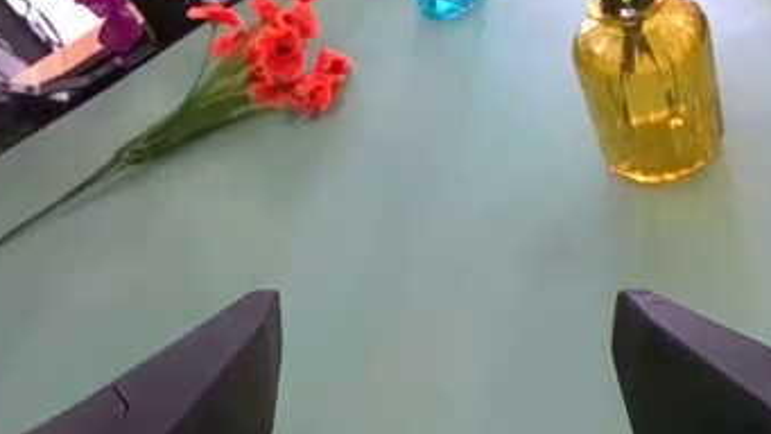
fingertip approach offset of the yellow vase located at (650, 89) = 227 mm
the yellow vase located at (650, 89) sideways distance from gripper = Right 100 mm
